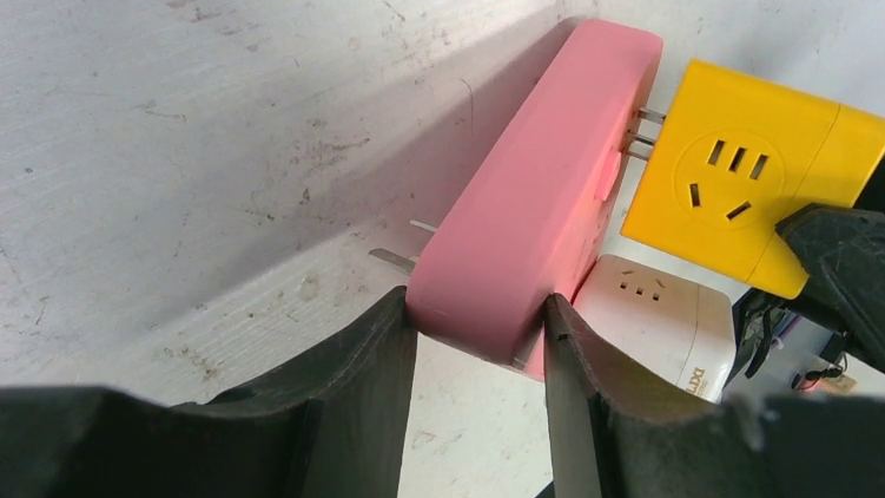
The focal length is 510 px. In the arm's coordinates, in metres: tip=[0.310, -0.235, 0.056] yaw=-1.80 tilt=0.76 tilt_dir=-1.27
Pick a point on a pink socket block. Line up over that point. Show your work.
Pink socket block: pixel (512, 250)
Going straight down, the gripper lands at: (395, 233)
Offset right in the image ≈ 0.001 m
Offset up in the image ≈ 0.024 m, after correcting for the viewing angle (in raw pixels, the point is below the landing spot)
Image right, in the arm's axes = (cos(yaw), sin(yaw)) = (cos(-1.80), sin(-1.80)) = (-0.227, -0.974)
Image up, in the arm's axes = (-sin(yaw), cos(yaw)) = (0.974, -0.227)
Move = offset right × image right + offset up × image up = 0.001 × (-0.227, -0.974) + 0.024 × (0.974, -0.227) = (0.023, -0.006) m
New position = tip + move = (0.310, -0.235) + (0.023, -0.006) = (0.333, -0.241) m
Distance to move = √(0.023² + (-0.006)²) = 0.024 m
Lined up before moving (within 0.02 m)? 0.024 ≥ 0.02, so no
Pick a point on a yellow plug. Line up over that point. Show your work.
Yellow plug: pixel (765, 150)
Going straight down, the gripper lands at: (395, 233)
Offset right in the image ≈ 0.079 m
Offset up in the image ≈ 0.038 m
Image right, in the arm's axes = (cos(yaw), sin(yaw)) = (cos(-1.80), sin(-1.80)) = (-0.227, -0.974)
Image up, in the arm's axes = (-sin(yaw), cos(yaw)) = (0.974, -0.227)
Move = offset right × image right + offset up × image up = 0.079 × (-0.227, -0.974) + 0.038 × (0.974, -0.227) = (0.019, -0.086) m
New position = tip + move = (0.310, -0.235) + (0.019, -0.086) = (0.329, -0.321) m
Distance to move = √(0.019² + (-0.086)²) = 0.088 m
Lined up before moving (within 0.02 m)? 0.088 ≥ 0.02, so no
